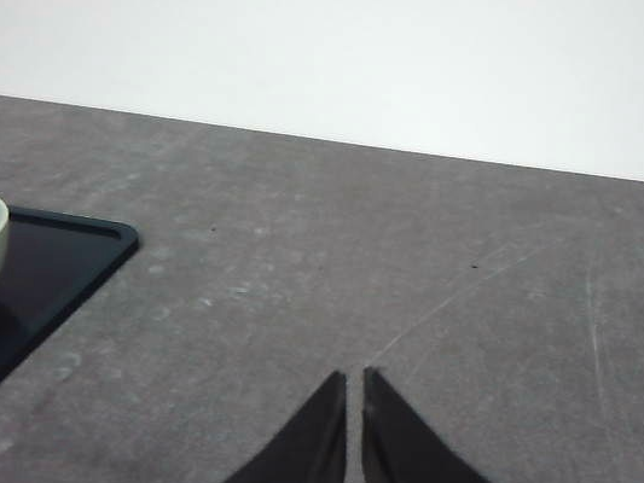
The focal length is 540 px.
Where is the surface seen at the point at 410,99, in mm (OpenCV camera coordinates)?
(111, -179, 688)

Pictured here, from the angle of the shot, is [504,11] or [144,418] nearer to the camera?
[144,418]

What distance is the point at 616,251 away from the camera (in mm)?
503

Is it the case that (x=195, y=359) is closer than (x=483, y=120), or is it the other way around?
(x=195, y=359)

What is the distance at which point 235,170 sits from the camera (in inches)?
23.68

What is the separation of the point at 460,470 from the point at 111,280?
0.359 m

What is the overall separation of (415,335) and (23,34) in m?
0.657

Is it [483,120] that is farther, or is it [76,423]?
[483,120]

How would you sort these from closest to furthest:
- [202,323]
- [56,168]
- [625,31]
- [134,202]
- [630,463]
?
1. [630,463]
2. [202,323]
3. [134,202]
4. [56,168]
5. [625,31]

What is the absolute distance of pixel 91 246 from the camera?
427 millimetres

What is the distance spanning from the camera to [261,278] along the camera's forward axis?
0.413m

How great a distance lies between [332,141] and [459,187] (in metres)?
0.189

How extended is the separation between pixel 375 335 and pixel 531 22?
462 mm

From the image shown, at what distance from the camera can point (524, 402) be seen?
31.6cm

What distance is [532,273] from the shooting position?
0.454 metres

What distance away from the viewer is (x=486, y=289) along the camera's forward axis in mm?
426

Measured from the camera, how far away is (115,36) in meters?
0.711

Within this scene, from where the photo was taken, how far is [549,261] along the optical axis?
1.557 ft

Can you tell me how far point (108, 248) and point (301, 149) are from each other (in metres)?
0.315

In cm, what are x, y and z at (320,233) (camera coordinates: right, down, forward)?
(-0.1, -0.7, 48.6)

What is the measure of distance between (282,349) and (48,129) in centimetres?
47.3

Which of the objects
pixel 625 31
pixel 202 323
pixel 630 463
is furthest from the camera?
pixel 625 31

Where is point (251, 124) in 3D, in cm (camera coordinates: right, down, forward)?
(-9.2, -15.4, 73.4)
